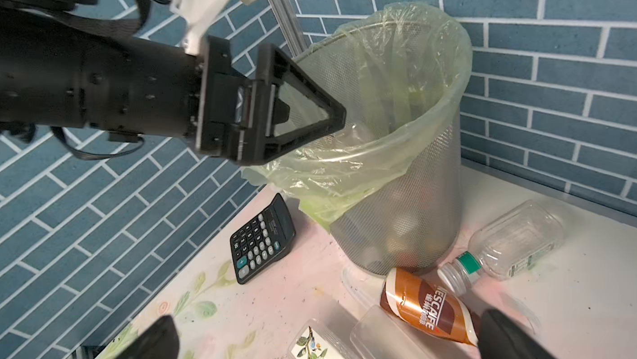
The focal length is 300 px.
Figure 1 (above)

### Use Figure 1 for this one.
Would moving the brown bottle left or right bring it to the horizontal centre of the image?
left

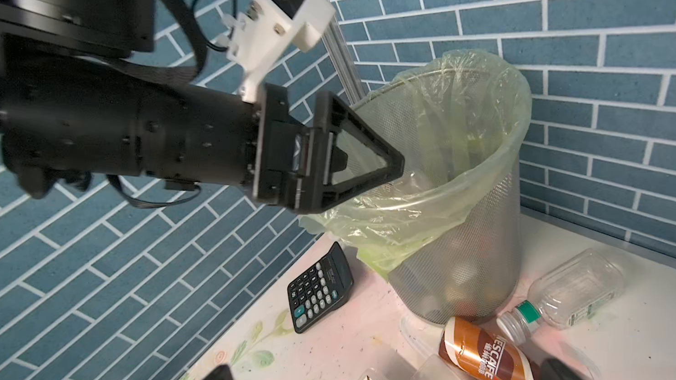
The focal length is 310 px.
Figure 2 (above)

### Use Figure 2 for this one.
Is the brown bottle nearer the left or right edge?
right

